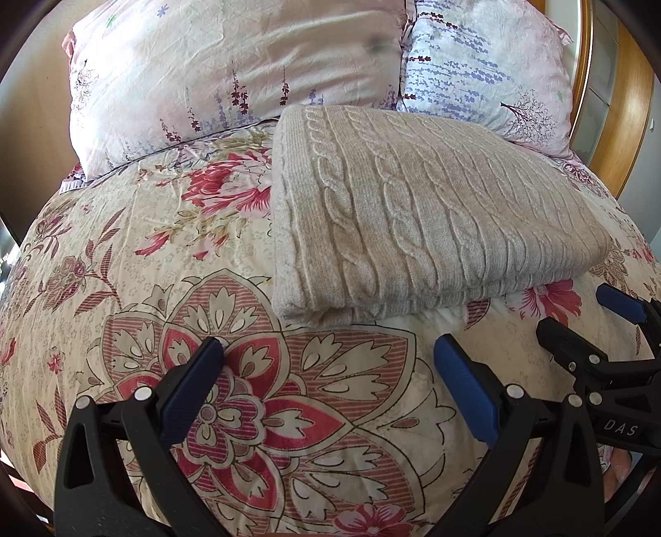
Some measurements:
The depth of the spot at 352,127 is 0.148m.
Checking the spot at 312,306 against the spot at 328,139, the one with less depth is the spot at 312,306.
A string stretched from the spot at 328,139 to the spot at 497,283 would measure 0.125m.
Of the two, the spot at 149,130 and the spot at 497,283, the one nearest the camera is the spot at 497,283.
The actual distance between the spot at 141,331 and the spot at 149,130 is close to 0.273m.
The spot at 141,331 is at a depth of 0.119m.
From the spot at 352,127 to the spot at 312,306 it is 0.121m.
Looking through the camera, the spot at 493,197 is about 0.125m away.
